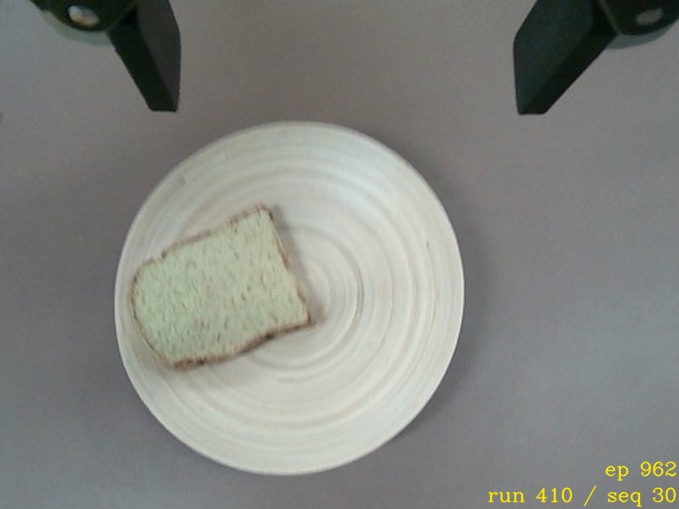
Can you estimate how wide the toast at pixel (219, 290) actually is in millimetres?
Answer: 141 mm
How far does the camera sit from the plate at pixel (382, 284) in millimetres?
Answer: 496 mm
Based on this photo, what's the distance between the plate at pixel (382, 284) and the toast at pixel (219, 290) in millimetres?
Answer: 142 mm
